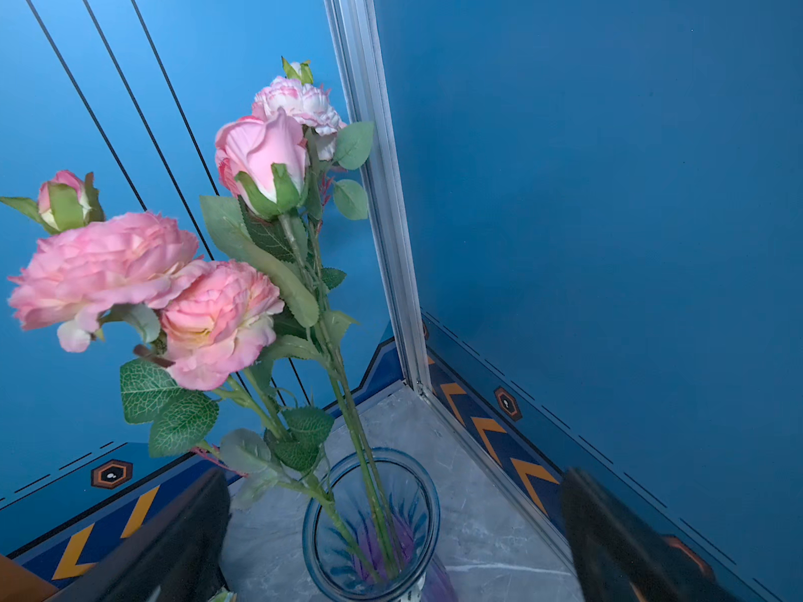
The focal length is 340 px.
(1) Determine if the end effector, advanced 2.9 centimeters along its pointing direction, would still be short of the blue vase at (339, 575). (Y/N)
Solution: Y.
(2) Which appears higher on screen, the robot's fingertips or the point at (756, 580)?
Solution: The robot's fingertips.
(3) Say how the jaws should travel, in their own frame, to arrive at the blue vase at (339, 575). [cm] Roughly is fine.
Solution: left by 4 / down by 18 / forward by 6
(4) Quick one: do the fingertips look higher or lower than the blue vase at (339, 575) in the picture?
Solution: Higher.
